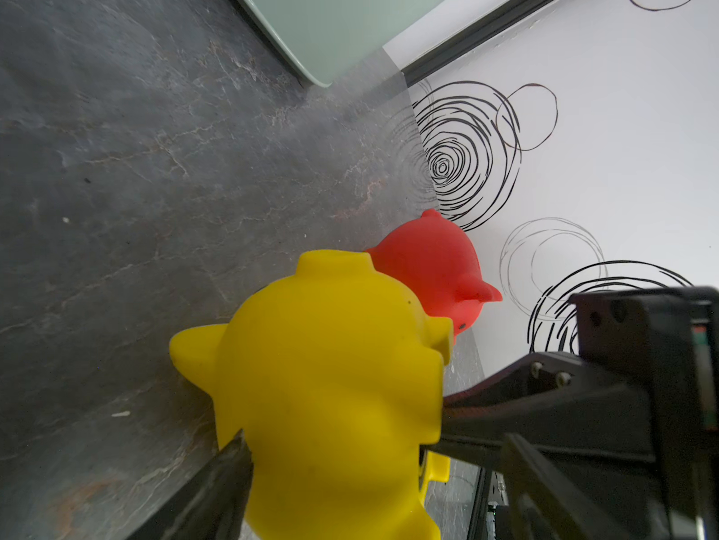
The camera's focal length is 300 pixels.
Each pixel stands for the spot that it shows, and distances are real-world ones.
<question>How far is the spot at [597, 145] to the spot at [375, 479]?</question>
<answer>70.8 cm</answer>
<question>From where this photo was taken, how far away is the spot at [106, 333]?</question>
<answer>12.2 cm</answer>
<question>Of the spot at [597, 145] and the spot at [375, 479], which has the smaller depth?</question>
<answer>The spot at [375, 479]</answer>
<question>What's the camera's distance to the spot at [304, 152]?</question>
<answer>26.6 cm</answer>
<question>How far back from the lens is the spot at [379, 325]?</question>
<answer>10.4 cm</answer>
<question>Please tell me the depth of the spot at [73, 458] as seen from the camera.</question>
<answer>10.6 cm</answer>
